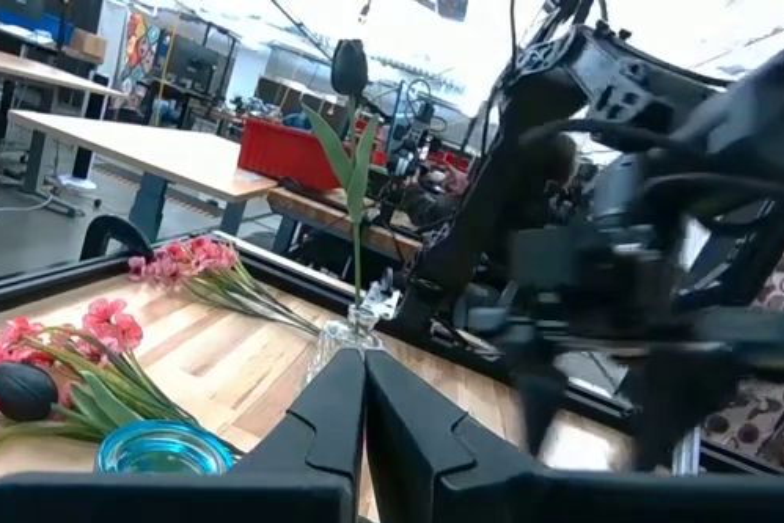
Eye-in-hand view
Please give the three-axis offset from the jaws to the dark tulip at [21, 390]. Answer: Left: 8.3 in, down: 4.9 in and forward: 7.8 in
